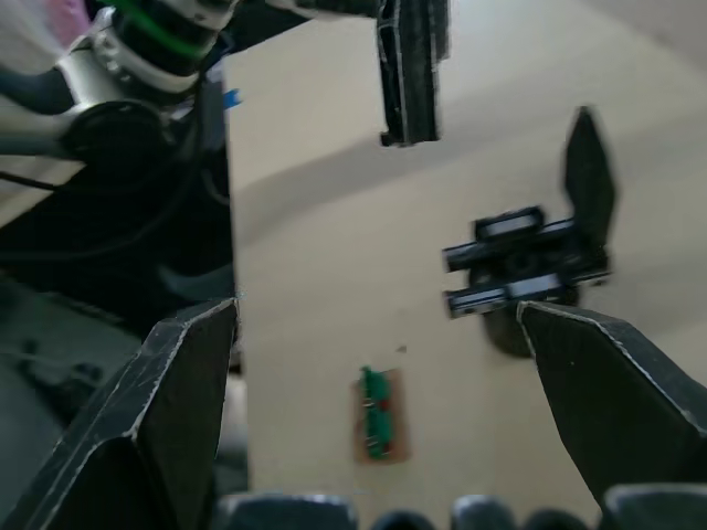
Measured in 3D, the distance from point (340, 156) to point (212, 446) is 34 cm.
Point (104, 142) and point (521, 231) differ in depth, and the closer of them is point (521, 231).
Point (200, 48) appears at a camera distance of 27 cm.
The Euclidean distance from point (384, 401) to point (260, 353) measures 10 cm.
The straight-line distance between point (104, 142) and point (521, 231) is 27 cm.
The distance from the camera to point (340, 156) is 39 cm.
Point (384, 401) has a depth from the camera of 24 cm.
